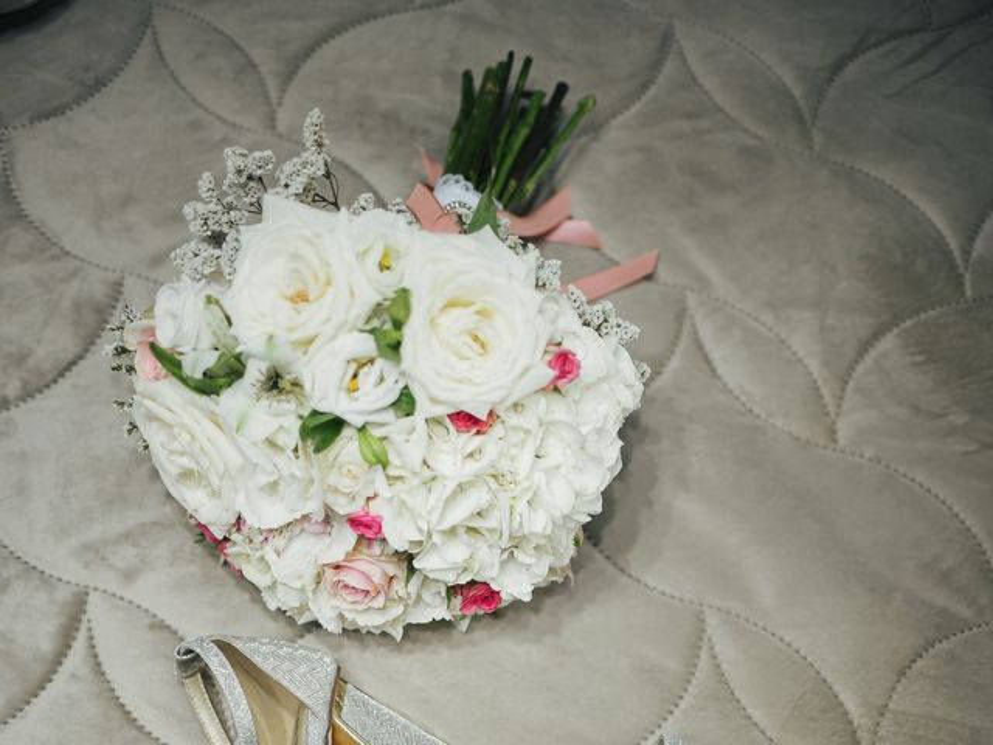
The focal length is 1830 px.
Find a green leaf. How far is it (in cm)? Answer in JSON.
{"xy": [197, 382], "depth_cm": 84.5}
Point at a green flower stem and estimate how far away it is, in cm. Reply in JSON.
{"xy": [489, 123], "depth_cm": 113.0}
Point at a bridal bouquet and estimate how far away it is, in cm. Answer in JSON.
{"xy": [376, 399], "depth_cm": 82.4}
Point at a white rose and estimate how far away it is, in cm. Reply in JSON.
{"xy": [472, 326], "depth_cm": 83.9}
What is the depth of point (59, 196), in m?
1.116
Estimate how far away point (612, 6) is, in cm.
125.8
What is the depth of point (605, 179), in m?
1.180
